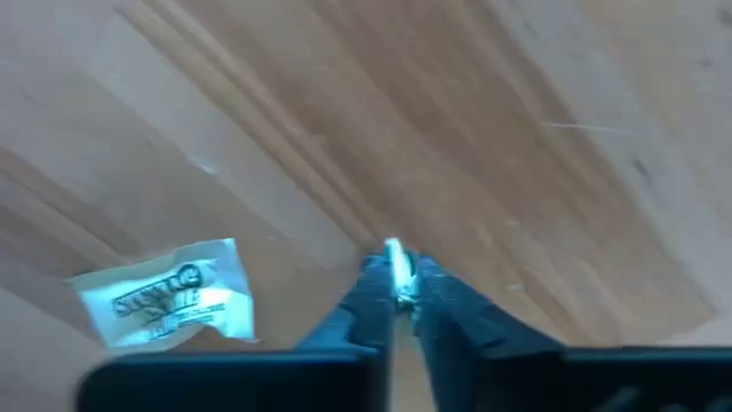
Q1. How far from the camera would you say point (361, 143) is? Reply in plain English.
A1. Looks like 9.0 centimeters.

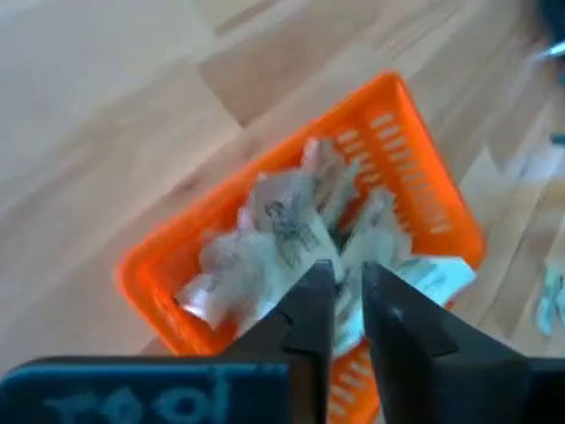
Q2. How far from the camera would you say point (454, 279) is? Reply in plain English.
A2. Looks like 18.1 centimeters.

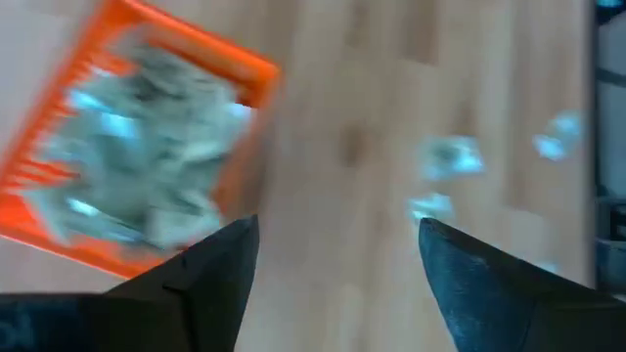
Q3. How far from the camera would you say point (368, 245) is? Reply in plain English.
A3. Looks like 25.3 centimeters.

